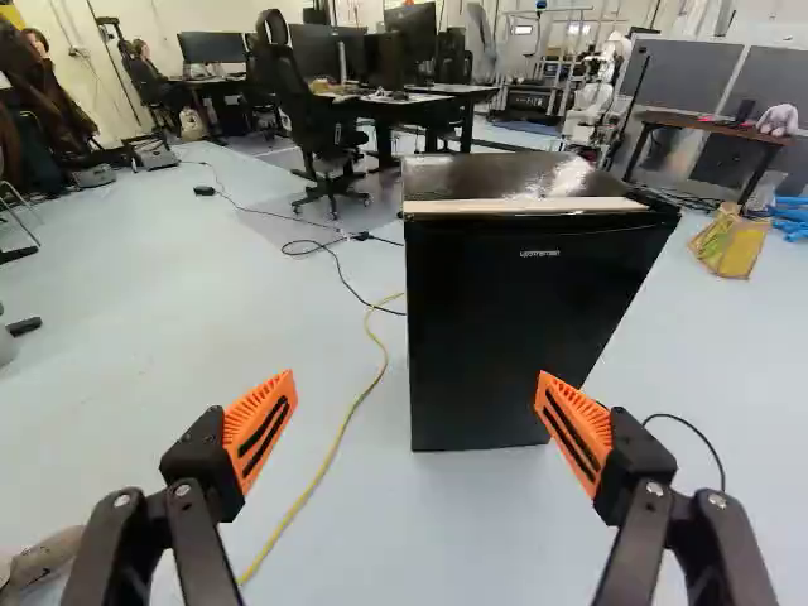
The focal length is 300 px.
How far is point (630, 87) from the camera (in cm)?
256.5
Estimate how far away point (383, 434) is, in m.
1.030
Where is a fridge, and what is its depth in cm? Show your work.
Pixel: (524, 328)
Endpoints: (407, 303), (634, 296)
Apparent span = sqrt((634 - 407)^2 + (303 - 296)^2) = 227 px
Physical span: about 45.4 cm
Depth = focal length * physical span / apparent span = 300 * 45.4 / 227 = 60.0 cm
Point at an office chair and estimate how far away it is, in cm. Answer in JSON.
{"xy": [322, 120], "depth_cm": 187.4}
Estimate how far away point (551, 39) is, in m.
5.248
